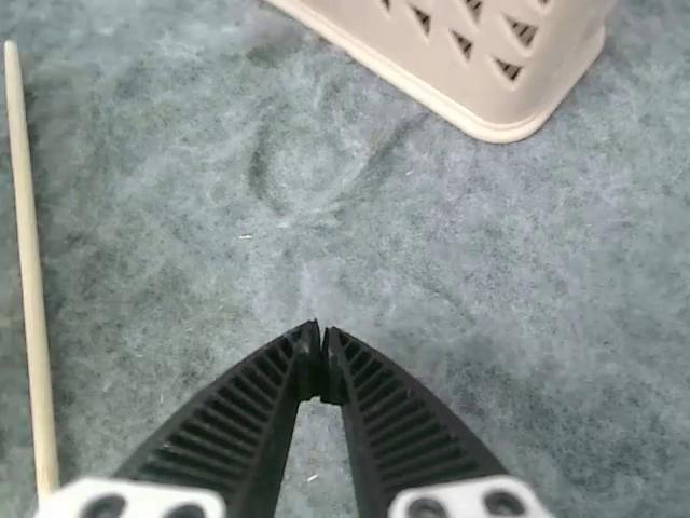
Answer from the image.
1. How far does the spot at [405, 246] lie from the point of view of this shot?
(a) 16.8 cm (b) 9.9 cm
(a)
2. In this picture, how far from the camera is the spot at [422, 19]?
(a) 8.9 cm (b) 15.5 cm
(b)
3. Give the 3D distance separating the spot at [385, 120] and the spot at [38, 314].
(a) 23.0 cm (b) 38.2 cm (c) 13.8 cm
(c)
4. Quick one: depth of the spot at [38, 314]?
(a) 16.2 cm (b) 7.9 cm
(a)
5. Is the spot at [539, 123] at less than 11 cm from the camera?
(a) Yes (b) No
(b)
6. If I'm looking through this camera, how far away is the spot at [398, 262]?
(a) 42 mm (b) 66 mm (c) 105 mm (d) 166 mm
(d)
